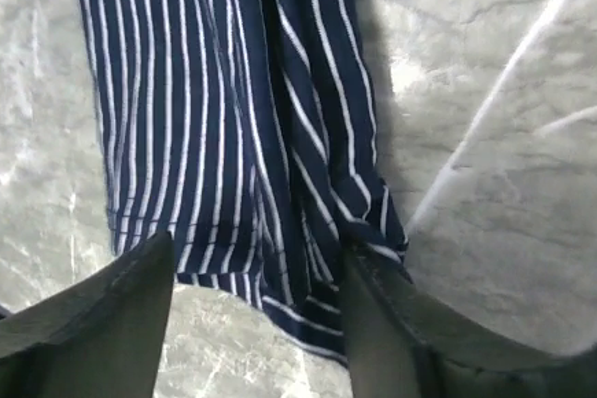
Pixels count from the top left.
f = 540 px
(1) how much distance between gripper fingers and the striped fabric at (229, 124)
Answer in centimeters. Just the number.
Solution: 3.6
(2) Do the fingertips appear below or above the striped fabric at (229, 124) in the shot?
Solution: below
